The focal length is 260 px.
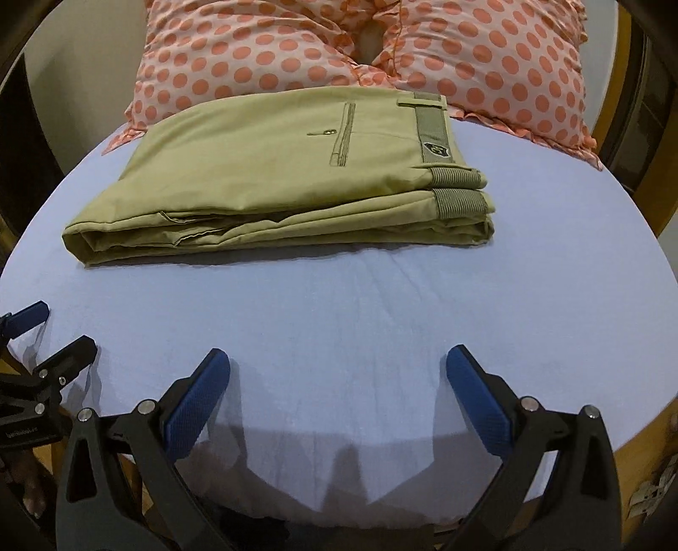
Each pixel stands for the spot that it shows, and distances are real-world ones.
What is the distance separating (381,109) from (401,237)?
0.173 metres

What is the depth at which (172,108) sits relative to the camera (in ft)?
0.995

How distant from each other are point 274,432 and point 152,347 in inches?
3.34

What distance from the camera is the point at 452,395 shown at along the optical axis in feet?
0.346

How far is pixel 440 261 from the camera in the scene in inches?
5.88

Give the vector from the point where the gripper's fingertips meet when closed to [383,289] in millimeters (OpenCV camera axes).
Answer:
(23, -30, 10)

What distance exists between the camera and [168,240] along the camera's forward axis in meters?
0.138

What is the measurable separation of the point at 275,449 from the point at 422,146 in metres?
0.236

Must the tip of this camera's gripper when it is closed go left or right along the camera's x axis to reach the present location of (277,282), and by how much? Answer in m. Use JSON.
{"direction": "left", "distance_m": 0.034}

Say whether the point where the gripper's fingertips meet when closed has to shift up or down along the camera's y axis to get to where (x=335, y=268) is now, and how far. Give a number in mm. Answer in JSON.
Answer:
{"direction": "up", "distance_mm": 41}

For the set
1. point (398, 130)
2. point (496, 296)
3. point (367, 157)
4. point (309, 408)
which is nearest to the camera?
point (309, 408)

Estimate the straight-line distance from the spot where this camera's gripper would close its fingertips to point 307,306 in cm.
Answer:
2.8

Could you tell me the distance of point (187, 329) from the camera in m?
0.124

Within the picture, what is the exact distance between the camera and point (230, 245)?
14.5 cm

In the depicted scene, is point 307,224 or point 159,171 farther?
point 159,171

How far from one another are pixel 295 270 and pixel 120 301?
128 millimetres

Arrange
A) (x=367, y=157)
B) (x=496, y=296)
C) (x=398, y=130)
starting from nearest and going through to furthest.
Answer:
1. (x=496, y=296)
2. (x=367, y=157)
3. (x=398, y=130)

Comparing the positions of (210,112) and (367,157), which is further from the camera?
(210,112)

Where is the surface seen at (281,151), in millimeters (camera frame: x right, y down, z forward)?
(-45, -98, 185)

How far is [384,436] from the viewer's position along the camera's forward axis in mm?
97

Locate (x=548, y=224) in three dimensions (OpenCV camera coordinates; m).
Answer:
(0.188, -0.048, 0.174)

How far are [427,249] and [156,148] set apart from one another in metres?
0.290

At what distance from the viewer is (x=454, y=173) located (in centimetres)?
13.8

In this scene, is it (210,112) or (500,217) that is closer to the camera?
(500,217)

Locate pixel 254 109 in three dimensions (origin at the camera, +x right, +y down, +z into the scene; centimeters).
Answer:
(-8.8, -17.8, 22.6)

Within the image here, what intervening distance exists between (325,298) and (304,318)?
1.5 centimetres

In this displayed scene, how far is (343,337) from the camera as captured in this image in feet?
0.406
